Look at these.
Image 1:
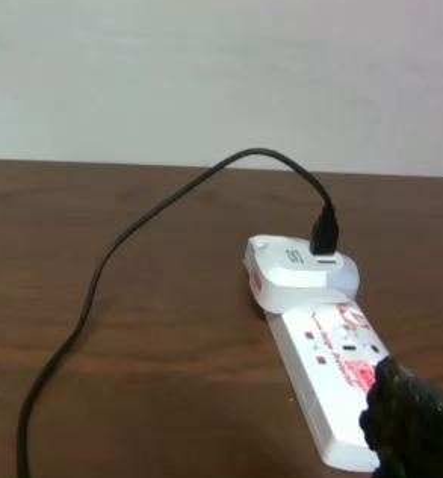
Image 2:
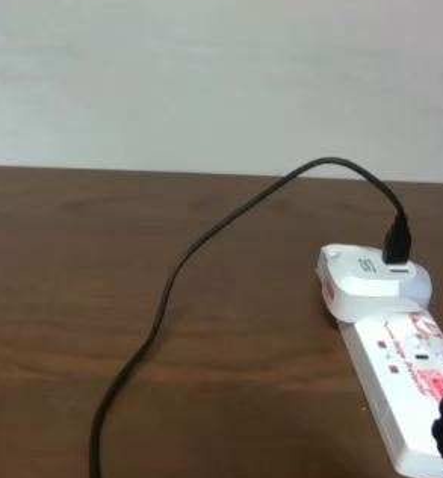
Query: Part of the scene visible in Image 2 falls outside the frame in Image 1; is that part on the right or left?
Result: left
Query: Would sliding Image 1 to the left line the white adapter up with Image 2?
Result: no
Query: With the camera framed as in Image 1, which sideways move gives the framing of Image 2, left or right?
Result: left
